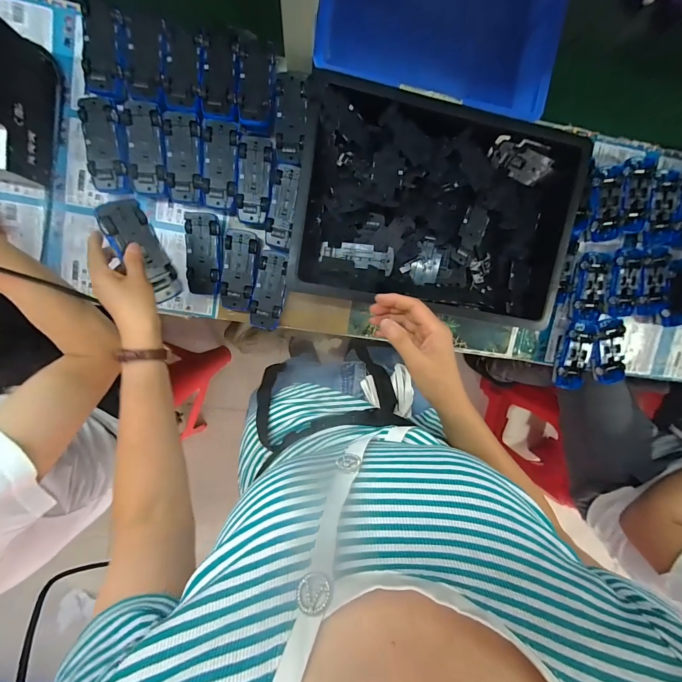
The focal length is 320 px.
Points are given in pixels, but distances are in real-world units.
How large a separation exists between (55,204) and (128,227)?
0.26 metres

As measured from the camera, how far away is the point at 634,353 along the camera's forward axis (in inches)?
26.81

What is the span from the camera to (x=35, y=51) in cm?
47.7

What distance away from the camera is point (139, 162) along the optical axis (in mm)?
503

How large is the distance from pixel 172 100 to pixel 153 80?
42 mm

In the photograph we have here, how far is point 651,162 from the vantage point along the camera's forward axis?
0.59m

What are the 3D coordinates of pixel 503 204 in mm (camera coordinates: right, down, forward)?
(278, -234, 556)

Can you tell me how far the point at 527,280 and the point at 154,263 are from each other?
23.15 inches

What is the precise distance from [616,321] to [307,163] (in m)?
0.64

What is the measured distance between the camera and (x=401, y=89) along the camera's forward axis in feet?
1.58

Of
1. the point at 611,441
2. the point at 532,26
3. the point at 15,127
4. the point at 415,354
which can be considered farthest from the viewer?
the point at 611,441

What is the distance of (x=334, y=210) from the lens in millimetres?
495

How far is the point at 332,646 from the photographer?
0.538 feet

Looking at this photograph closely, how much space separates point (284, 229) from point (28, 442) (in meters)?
0.45

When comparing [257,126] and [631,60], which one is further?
[631,60]

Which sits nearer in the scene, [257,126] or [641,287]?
[257,126]

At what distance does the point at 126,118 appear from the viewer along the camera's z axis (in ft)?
1.64

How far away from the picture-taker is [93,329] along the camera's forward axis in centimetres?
48.6

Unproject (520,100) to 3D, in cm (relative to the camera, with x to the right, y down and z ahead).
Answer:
(30.7, -41.1, 55.4)

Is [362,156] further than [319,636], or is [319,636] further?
[362,156]

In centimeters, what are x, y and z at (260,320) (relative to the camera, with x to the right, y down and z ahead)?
(-13.8, -3.5, 56.0)

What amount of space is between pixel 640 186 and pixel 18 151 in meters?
1.03

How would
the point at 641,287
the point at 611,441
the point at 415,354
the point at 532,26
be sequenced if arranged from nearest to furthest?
the point at 415,354 < the point at 532,26 < the point at 641,287 < the point at 611,441
